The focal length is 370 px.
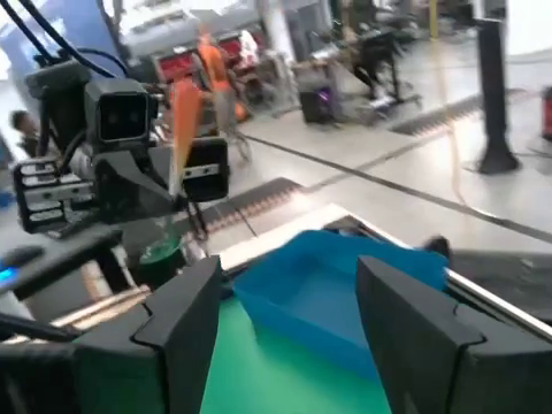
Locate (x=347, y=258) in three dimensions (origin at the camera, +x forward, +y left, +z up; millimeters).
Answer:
(622, -116, -84)

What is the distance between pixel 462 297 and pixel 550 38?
18.686ft

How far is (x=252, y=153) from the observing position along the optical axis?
482.0 cm

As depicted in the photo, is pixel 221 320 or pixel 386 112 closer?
pixel 221 320

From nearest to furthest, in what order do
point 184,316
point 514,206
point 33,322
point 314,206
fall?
point 184,316 → point 33,322 → point 514,206 → point 314,206

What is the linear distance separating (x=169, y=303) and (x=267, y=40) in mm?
5620

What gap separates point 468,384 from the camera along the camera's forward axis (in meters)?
0.06

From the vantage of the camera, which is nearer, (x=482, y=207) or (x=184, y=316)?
(x=184, y=316)

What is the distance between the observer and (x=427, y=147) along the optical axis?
3.44 meters

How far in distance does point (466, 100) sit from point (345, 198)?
94.81 inches

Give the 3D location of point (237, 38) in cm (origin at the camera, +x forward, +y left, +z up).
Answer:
(507.8, 53.4, 229.6)

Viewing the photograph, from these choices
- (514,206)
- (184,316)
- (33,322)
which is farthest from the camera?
(514,206)

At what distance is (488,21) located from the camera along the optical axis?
2.34 meters

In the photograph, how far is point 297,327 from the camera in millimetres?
491

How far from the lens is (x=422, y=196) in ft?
8.74

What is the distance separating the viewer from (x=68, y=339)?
0.57 metres

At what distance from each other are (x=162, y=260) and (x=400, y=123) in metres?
4.17

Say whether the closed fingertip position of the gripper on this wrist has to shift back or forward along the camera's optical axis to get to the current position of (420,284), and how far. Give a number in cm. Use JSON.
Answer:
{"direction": "back", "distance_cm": 2.4}

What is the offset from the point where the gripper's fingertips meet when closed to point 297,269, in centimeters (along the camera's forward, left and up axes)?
(55.3, -3.3, -9.1)

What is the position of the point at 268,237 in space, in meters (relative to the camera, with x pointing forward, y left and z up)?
(0.808, 0.018, -0.066)

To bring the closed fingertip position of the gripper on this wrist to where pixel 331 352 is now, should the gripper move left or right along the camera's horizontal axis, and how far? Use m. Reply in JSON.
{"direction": "right", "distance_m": 0.065}

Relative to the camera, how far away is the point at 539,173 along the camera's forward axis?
2.52 meters

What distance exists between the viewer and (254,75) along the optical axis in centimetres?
536.0

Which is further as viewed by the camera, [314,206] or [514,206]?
[314,206]

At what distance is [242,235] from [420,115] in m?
2.75

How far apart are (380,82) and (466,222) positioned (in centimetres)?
309.3

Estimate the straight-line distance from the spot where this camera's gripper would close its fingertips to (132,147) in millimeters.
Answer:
268
